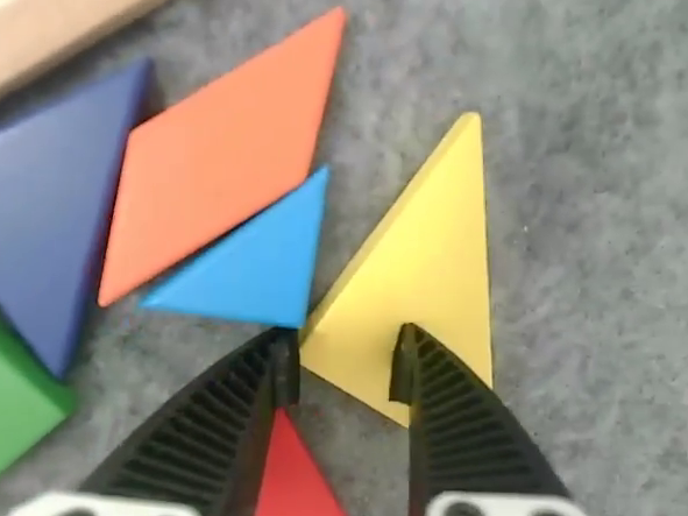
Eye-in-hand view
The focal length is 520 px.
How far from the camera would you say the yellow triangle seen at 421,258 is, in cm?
~12.3 cm.
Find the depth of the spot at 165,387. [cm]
~12.1 cm.
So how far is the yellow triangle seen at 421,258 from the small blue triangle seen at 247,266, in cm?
~4.1 cm.
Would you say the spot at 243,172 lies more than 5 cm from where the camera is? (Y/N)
Y.
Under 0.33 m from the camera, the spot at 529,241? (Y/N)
Y.
